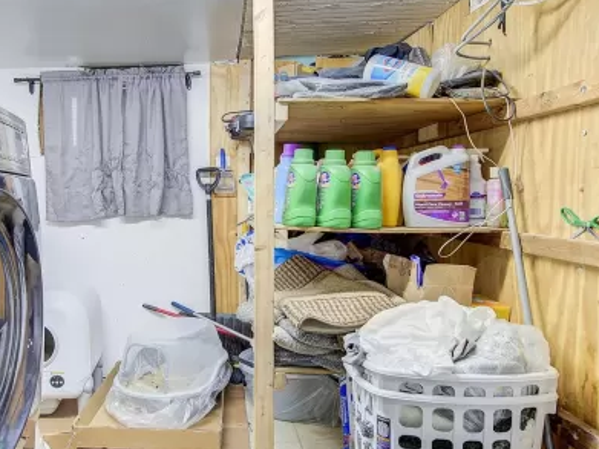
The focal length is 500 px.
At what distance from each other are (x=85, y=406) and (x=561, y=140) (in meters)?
2.25

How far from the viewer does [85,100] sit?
2.77 m

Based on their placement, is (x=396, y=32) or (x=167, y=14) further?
(x=396, y=32)

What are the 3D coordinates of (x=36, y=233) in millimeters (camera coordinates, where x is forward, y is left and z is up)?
(1001, 581, -21)

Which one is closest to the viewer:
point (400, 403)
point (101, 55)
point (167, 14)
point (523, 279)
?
point (400, 403)

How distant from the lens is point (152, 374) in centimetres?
242

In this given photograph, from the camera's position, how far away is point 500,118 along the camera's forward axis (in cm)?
188

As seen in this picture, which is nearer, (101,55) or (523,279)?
(523,279)

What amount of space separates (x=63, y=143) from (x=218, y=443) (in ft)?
6.19

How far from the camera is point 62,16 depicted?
78.4 inches

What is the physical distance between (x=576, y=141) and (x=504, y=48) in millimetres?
538

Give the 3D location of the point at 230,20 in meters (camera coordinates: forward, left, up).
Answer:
(2.27, 0.33, 0.95)

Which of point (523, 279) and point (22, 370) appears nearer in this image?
point (22, 370)

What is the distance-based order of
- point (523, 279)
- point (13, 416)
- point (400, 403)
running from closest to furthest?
point (13, 416) < point (400, 403) < point (523, 279)

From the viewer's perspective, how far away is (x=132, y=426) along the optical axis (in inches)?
85.0

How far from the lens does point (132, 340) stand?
2.46m

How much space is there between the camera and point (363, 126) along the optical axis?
231 cm

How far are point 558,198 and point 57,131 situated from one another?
250cm

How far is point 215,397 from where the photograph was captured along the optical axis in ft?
7.97

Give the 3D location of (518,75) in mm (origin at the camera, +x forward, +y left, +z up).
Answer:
(1838, -705, 500)

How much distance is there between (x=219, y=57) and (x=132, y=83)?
0.54 m

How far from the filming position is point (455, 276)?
71.8 inches

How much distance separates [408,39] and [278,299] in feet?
5.37
